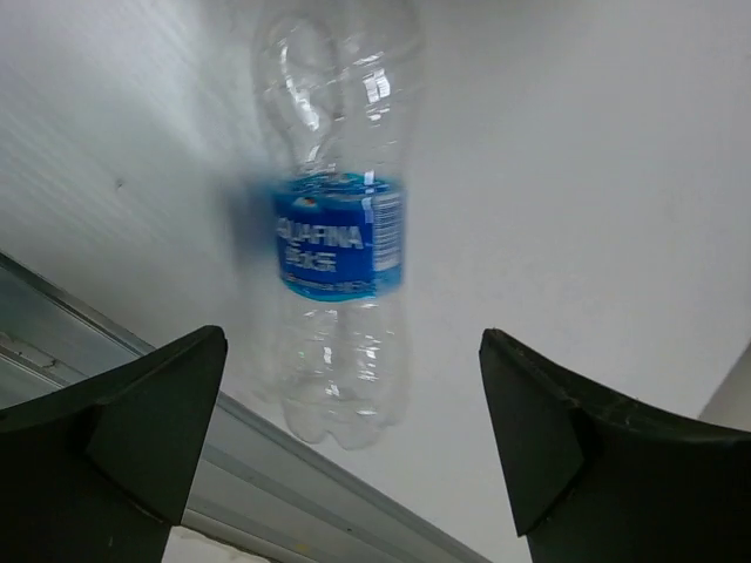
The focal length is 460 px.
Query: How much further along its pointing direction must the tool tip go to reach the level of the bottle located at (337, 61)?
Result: around 13.2 centimeters
